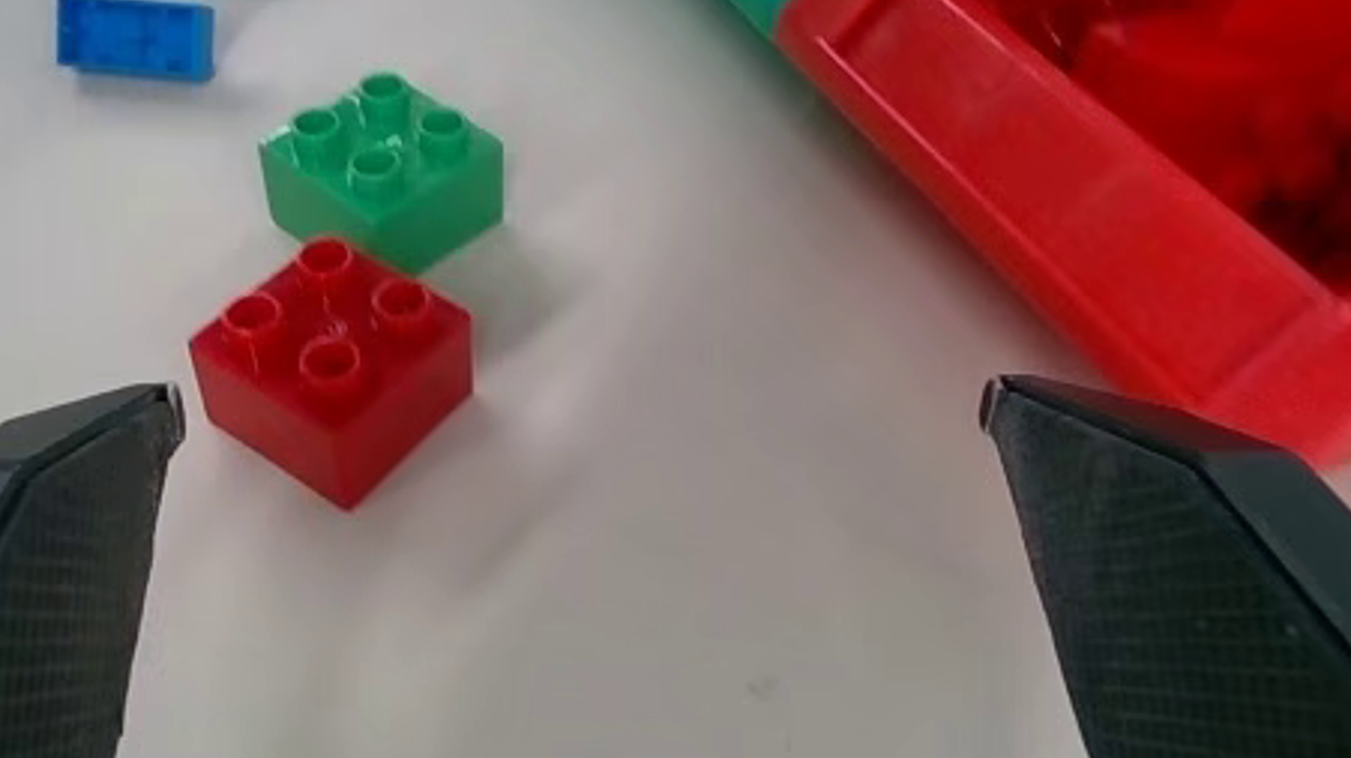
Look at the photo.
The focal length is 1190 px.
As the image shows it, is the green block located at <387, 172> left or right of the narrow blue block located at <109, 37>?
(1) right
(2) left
1
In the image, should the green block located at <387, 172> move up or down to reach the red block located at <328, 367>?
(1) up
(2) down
2
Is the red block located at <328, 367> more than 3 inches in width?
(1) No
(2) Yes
1
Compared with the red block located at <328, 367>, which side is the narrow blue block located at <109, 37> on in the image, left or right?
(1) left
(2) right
1
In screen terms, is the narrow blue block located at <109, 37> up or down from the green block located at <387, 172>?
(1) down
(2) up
2
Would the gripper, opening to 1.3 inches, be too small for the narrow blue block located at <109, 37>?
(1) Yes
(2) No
2
